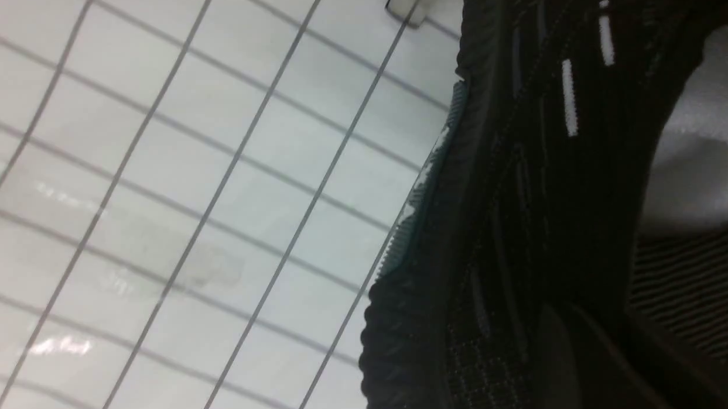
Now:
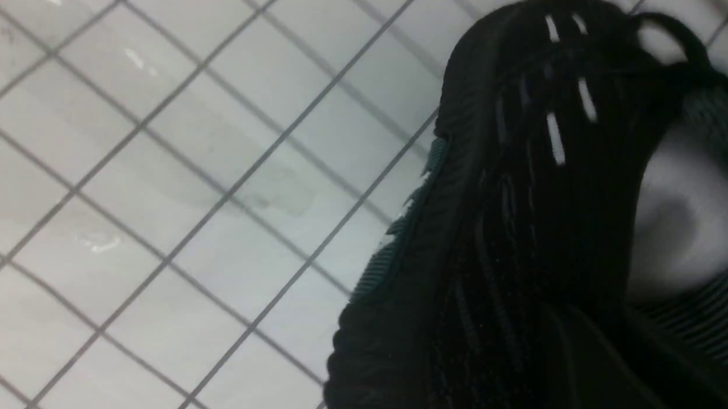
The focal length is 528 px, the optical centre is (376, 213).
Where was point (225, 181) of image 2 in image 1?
[164, 272]
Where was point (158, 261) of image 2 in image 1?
[129, 350]
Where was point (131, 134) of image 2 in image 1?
[75, 255]
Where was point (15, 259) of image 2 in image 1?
[17, 379]
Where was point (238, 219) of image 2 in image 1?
[183, 301]
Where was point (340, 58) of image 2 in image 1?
[235, 136]
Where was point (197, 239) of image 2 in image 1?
[155, 325]
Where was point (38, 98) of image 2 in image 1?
out of view
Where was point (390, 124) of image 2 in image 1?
[294, 182]
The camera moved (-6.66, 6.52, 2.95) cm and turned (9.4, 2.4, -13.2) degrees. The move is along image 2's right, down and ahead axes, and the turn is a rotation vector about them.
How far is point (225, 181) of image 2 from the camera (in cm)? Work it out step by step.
Same point in image 1: (164, 272)
Lens distortion: small
Corrected for the turn = (164, 272) rotated by (-9.4, -2.4, 13.2) degrees = (114, 308)
Parallax in y = 308 - 181 = 127 px
Pixels from centre = 308 - 213 = 95 px
Depth = (focal length * move down - pixels from centre * move ahead) / parallax = (528 * 6.52 - 95 * 2.95) / 127 = (3442.56 - 280.25) / 127 = 3162.31 / 127 = 24.9 cm
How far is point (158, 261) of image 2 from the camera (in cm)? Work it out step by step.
Same point in image 1: (129, 350)
Lens distortion: small
Corrected for the turn = (129, 350) rotated by (-9.4, -2.4, 13.2) degrees = (51, 382)
Parallax in y = 382 - 261 = 121 px
Pixels from centre = 382 - 213 = 169 px
Depth = (focal length * move down - pixels from centre * move ahead) / parallax = (528 * 6.52 - 169 * 2.95) / 121 = (3442.56 - 498.55) / 121 = 2944.01 / 121 = 24.3 cm
